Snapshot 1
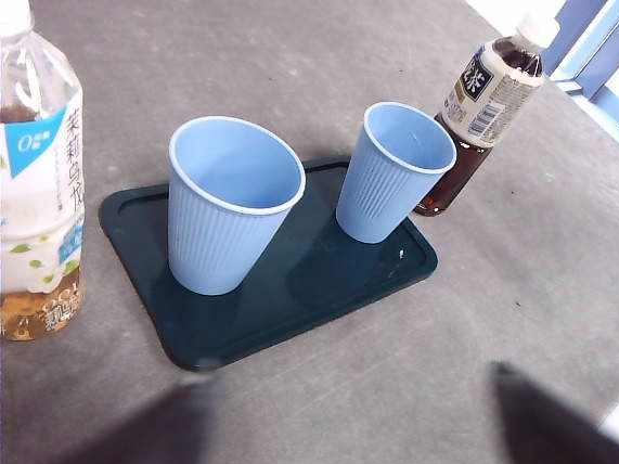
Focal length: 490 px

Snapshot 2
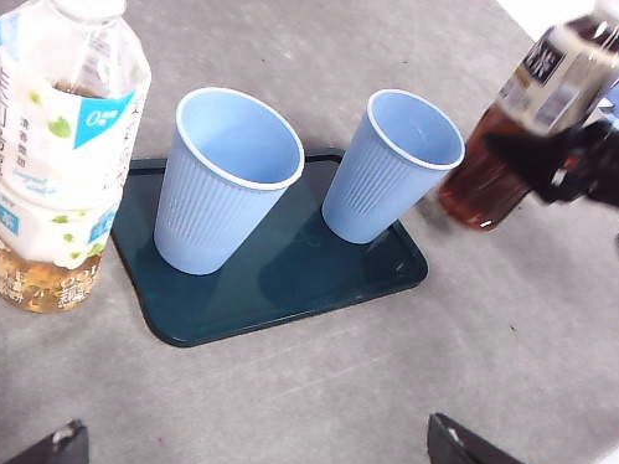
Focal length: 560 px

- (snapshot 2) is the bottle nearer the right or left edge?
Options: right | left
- left
